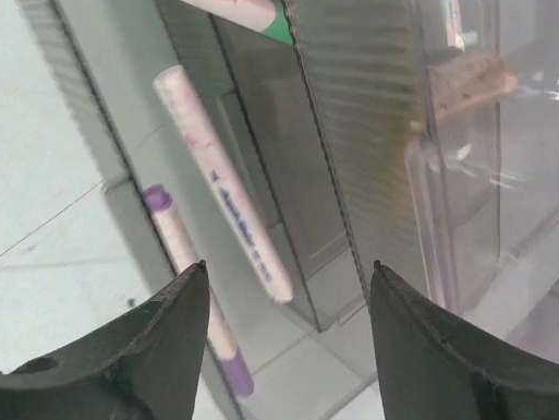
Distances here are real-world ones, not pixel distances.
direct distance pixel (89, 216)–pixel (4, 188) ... 3.9 centimetres
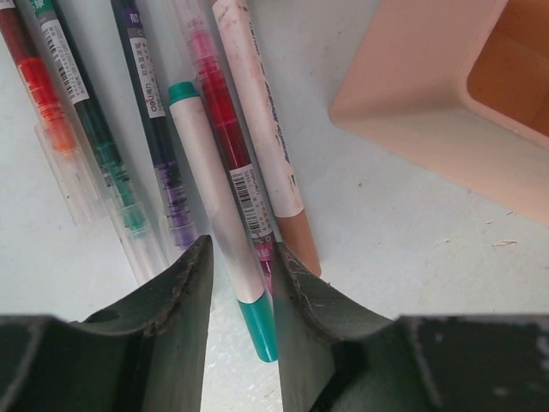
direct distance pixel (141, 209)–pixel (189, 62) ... 6.4 centimetres
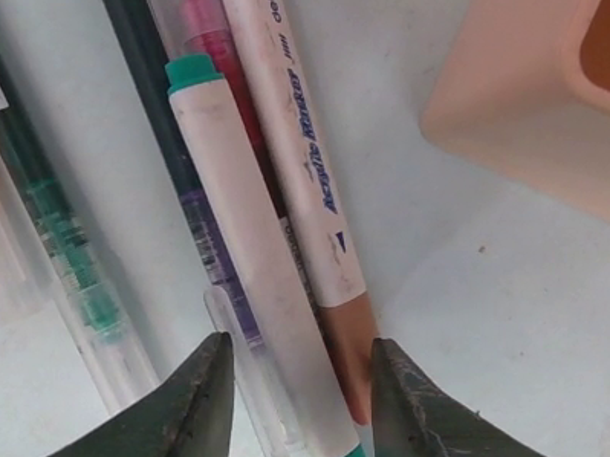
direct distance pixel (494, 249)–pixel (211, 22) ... 8.4 centimetres
